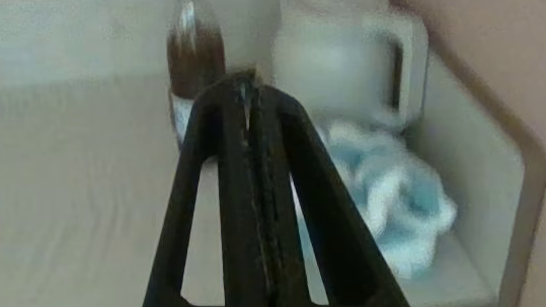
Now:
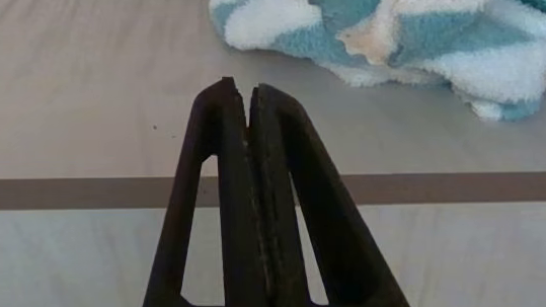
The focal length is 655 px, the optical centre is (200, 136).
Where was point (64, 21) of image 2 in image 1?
[148, 227]
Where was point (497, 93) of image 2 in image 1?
[403, 265]
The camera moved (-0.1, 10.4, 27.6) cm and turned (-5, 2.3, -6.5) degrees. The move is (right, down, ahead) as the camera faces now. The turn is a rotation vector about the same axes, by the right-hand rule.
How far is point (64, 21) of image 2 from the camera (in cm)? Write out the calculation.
Match in image 1: (148, 227)
Lens distortion: small
Without the rotation = (148, 227) rotated by (5, -2.3, 6.5) degrees = (115, 162)
Shift in y = 162 - 21 = 141 px
Pixels from centre = 162 - 136 = 26 px
Depth = (focal length × move down - pixels from centre × move ahead) / shift = (655 × 10.4 - 26 × 27.6) / 141 = (6812 - 717.6) / 141 = 6094.4 / 141 = 43.2 cm
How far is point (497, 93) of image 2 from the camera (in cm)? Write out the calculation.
Match in image 1: (403, 265)
Lens distortion: small
Without the rotation = (403, 265) rotated by (5, -2.3, 6.5) degrees = (360, 226)
Shift in x = 360 - 497 = -137 px
Pixels from centre = 360 - 200 = 160 px
Depth = (focal length × move right - pixels from centre × move ahead) / shift = (655 × (-0.1) - 160 × 27.6) / (-137) = (-65.5 - 4416) / (-137) = -4481.5 / (-137) = 32.7 cm
